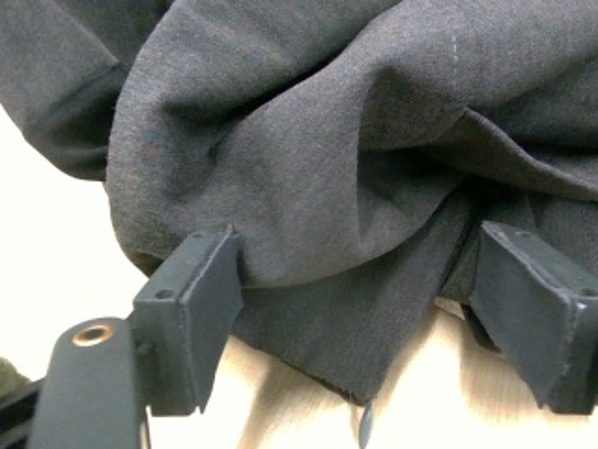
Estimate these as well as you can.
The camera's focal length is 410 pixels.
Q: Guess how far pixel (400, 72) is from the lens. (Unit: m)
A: It's roughly 0.081 metres from the lens.
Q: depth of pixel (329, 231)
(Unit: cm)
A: 9.1 centimetres from the camera.
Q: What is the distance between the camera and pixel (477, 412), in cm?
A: I'd say 13.1 centimetres.
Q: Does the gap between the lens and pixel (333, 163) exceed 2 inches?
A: Yes
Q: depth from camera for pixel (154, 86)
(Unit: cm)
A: About 9.2 centimetres.
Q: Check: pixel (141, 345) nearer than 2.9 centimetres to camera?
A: No
